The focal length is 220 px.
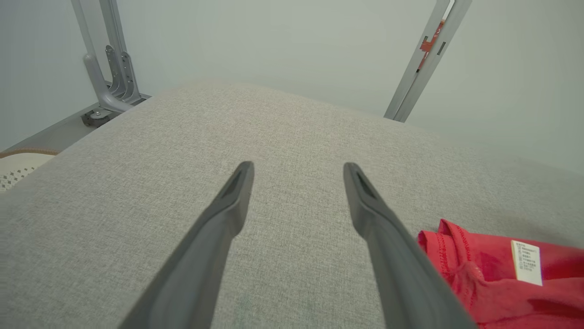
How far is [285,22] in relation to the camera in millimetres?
636

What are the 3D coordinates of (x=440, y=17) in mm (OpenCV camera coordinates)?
(387, -363, 555)

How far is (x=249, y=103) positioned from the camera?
38.7cm

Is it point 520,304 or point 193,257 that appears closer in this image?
point 193,257

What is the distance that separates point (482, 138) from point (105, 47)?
1.326 meters

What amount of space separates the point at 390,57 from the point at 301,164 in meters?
0.541

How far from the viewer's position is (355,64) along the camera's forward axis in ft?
2.187

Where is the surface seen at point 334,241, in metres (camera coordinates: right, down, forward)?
(0.041, 0.079, 0.207)

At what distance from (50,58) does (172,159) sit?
2.241ft

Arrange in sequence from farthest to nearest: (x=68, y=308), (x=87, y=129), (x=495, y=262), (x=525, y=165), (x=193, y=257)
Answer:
(x=87, y=129)
(x=525, y=165)
(x=495, y=262)
(x=68, y=308)
(x=193, y=257)

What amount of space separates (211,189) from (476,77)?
2.525ft

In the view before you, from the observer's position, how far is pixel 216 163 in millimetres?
259

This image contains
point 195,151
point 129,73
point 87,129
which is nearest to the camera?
point 195,151

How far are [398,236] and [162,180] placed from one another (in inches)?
9.23

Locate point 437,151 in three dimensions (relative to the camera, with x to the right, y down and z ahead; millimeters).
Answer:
(242, -10, 364)

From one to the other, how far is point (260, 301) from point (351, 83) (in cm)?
67.0

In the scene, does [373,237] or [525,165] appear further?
[525,165]

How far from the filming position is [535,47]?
53.9 cm

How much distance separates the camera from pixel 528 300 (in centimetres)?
15.5

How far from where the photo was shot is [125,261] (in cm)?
17.1

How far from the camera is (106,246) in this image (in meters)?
0.177

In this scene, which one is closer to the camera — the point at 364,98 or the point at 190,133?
the point at 190,133

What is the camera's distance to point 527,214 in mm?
278
